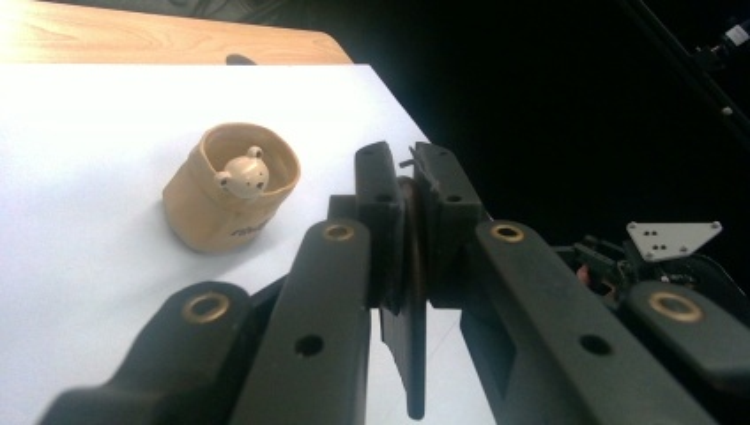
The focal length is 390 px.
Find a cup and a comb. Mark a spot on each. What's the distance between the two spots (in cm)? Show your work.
Cup: pixel (232, 200), depth ≈ 25.5 cm
Comb: pixel (409, 353), depth ≈ 9.8 cm
Difference across the image ≈ 11.2 cm
Depth difference = 25.5 - 9.8 = 15.7 cm
Distance = sqrt(difference across the image^2 + depth difference^2) = sqrt(11.2^2 + 15.7^2) = 19.3 cm
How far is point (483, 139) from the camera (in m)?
1.292
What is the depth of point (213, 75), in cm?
41.7
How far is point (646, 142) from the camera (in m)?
1.069
